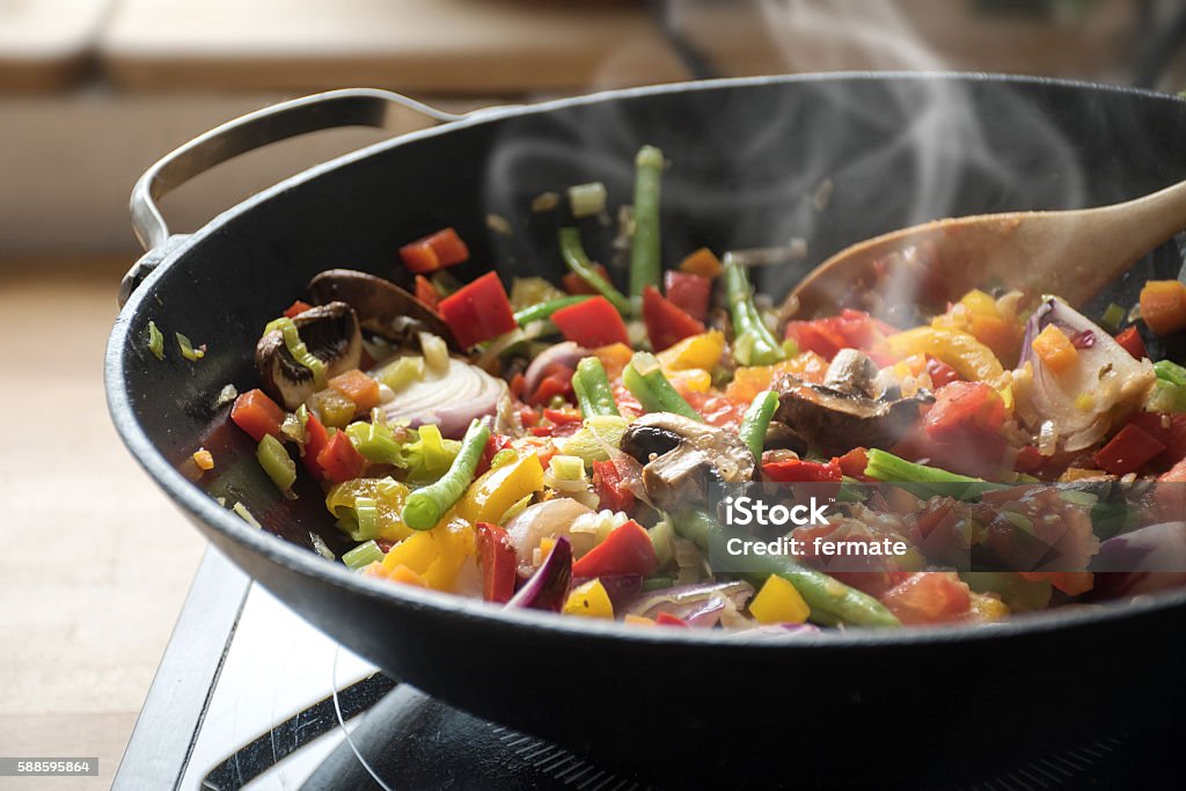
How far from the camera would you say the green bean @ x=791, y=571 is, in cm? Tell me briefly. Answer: About 40.7 cm from the camera.
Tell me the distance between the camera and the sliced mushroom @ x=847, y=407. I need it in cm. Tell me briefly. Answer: Approximately 46.7 cm.
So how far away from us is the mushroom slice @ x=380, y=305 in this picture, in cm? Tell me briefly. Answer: Looks like 51.0 cm.
